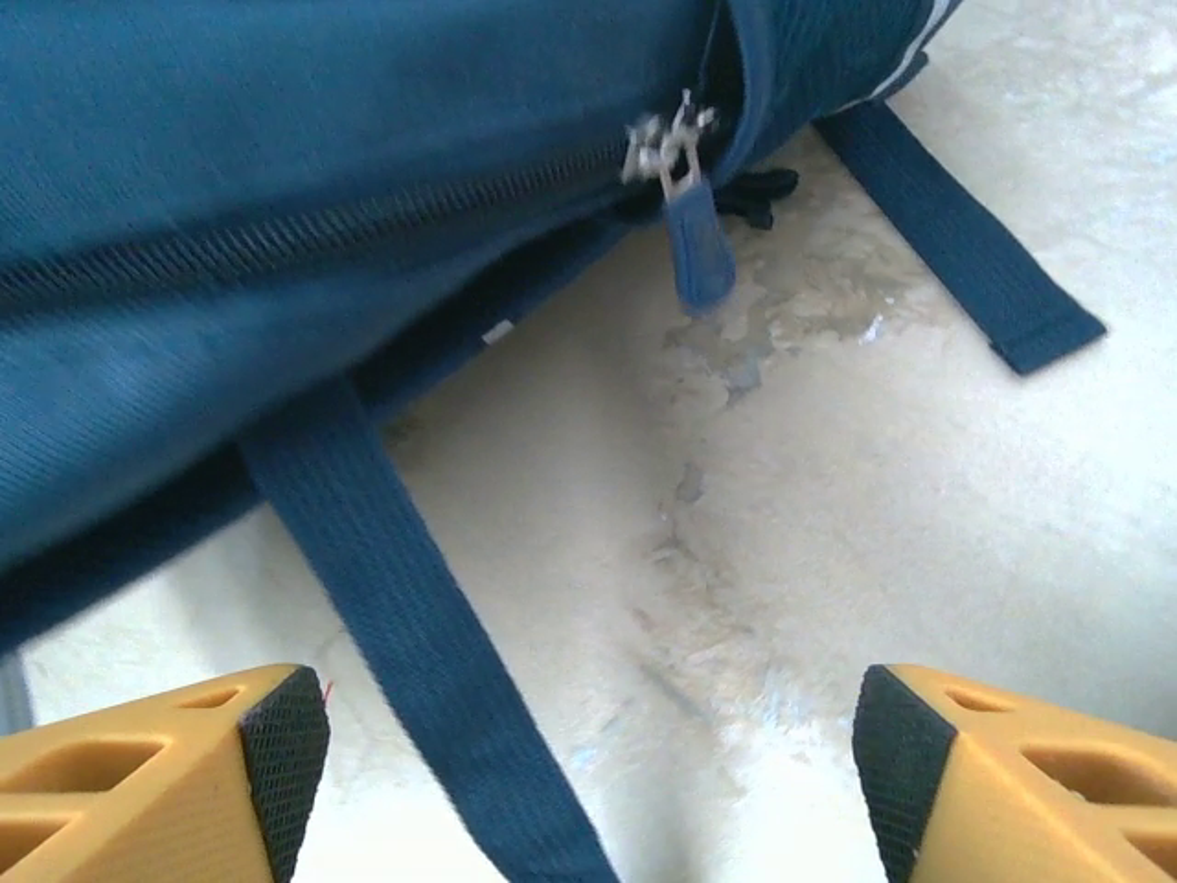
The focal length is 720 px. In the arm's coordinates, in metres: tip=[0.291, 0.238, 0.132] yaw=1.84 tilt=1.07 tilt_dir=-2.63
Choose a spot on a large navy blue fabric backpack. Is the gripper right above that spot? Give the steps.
Large navy blue fabric backpack: at (280, 210)
Going straight down, the gripper lands at: (777, 796)
Gap right in the picture ≈ -0.035 m
Gap up in the picture ≈ 0.070 m
Picture right, in the arm's axes = (cos(yaw), sin(yaw)) = (cos(1.84), sin(1.84)) = (-0.266, 0.964)
Picture up, in the arm's axes = (-sin(yaw), cos(yaw)) = (-0.964, -0.266)
Move = gap right × picture right + gap up × picture up = -0.035 × (-0.266, 0.964) + 0.070 × (-0.964, -0.266) = (-0.058, -0.052) m
Target = tip + move = (0.291, 0.238) + (-0.058, -0.052) = (0.233, 0.186) m
Distance to move = √((-0.058)² + (-0.052)²) = 0.078 m
Lined up (within 0.02 m)? 0.078 ≥ 0.02, so no
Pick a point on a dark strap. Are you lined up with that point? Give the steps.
Dark strap: at (1027, 317)
Going straight down, the gripper lands at: (777, 796)
Gap right in the picture ≈ 0.093 m
Gap up in the picture ≈ 0.123 m
Picture right, in the arm's axes = (cos(yaw), sin(yaw)) = (cos(1.84), sin(1.84)) = (-0.266, 0.964)
Picture up, in the arm's axes = (-sin(yaw), cos(yaw)) = (-0.964, -0.266)
Move = gap right × picture right + gap up × picture up = 0.093 × (-0.266, 0.964) + 0.123 × (-0.964, -0.266) = (-0.143, 0.057) m
Target = tip + move = (0.291, 0.238) + (-0.143, 0.057) = (0.148, 0.295) m
Distance to move = √((-0.143)² + 0.057²) = 0.154 m
Lined up (within 0.02 m)? 0.154 ≥ 0.02, so no
